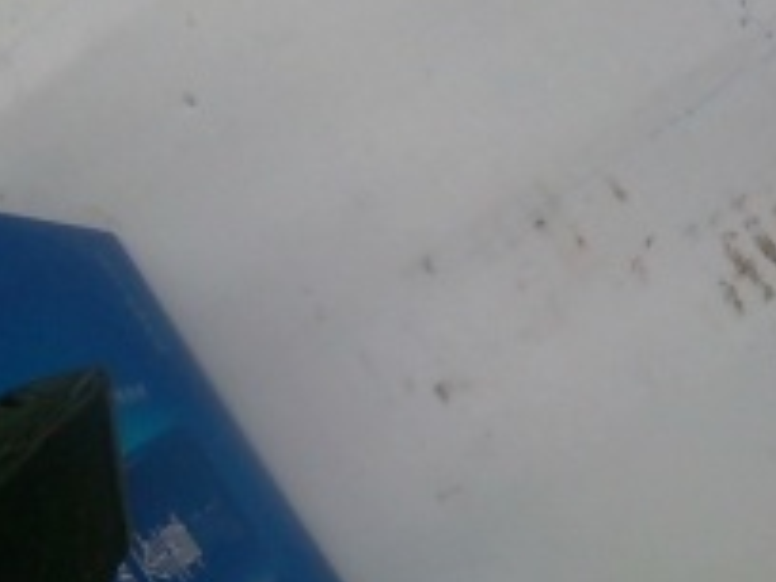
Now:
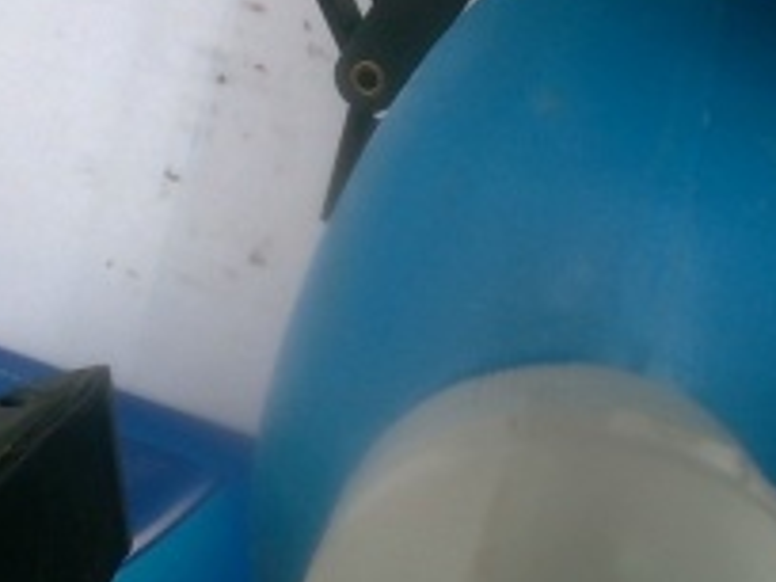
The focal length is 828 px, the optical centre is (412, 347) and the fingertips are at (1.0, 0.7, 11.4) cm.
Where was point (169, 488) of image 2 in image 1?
[240, 569]
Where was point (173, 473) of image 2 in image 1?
[247, 549]
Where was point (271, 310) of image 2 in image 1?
[422, 447]
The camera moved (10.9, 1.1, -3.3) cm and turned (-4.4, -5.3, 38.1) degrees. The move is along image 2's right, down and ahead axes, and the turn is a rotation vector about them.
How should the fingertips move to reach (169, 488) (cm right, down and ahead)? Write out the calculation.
Match in image 1: (240, 569)
Lens distortion: small
With the camera's turn undone = (240, 569) rotated by (4.4, 5.3, -38.1) degrees = (464, 538)
Disparity in x = 464 − 169 = 295 px
Pixels from centre = 464 − 412 = 52 px
Depth = (focal length × move right − pixels from centre × move ahead) ÷ disparity = (828 × 10.9 − 52 × (-3.3)) ÷ 295 = (9025.2 − (-171.6)) ÷ 295 = 9196.8 ÷ 295 = 31.2 cm
Right of the camera = (x − centre x) × depth ÷ focal length = (169 − 412) × 31.2 ÷ 828 = -9.2 cm
Down from the camera = (y − centre y) × depth ÷ focal length = (488 − 347) × 31.2 ÷ 828 = 5.3 cm
From the fingertips = (right, down, depth) − fingertips = (-9.2, 5.3, 31.2) − (1.0, 0.7, 11.4) = (-10.2, 4.6, 19.8) cm
Between the fingers? no
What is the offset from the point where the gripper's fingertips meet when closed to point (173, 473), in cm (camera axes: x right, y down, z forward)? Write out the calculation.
Match in image 1: (247, 549)
Lens distortion: small
With the camera's turn undone = (247, 549) rotated by (4.4, 5.3, -38.1) degrees = (457, 519)
Disparity in x = 457 − 173 = 284 px
Pixels from centre = 457 − 412 = 45 px
Depth = (focal length × move right − pixels from centre × move ahead) ÷ disparity = (828 × 10.9 − 45 × (-3.3)) ÷ 284 = (9025.2 − (-148.5)) ÷ 284 = 9173.7 ÷ 284 = 32.3 cm
Right of the camera = (x − centre x) × depth ÷ focal length = (173 − 412) × 32.3 ÷ 828 = -9.3 cm
Down from the camera = (y − centre y) × depth ÷ focal length = (473 − 347) × 32.3 ÷ 828 = 4.9 cm
From the fingertips = (right, down, depth) − fingertips = (-9.3, 4.9, 32.3) − (1.0, 0.7, 11.4) = (-10.3, 4.2, 20.9) cm
Between the fingers? no
